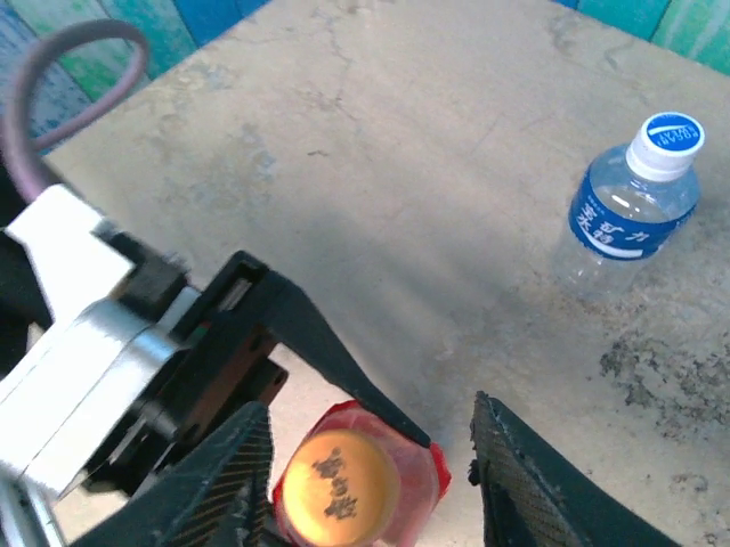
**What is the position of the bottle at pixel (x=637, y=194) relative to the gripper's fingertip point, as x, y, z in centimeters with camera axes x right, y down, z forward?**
[15.3, -7.6, 15.6]

